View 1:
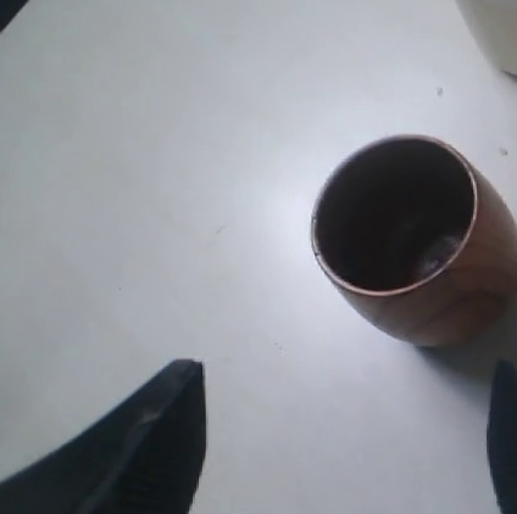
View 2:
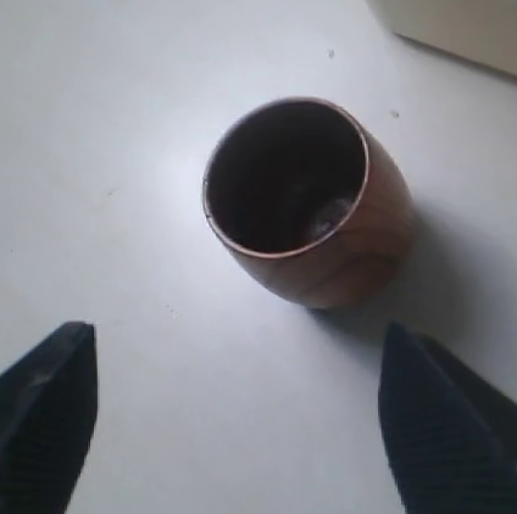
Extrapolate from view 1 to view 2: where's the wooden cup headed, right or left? Left
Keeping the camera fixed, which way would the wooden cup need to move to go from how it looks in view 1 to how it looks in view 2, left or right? Left
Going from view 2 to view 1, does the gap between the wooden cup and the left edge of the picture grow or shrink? Grow
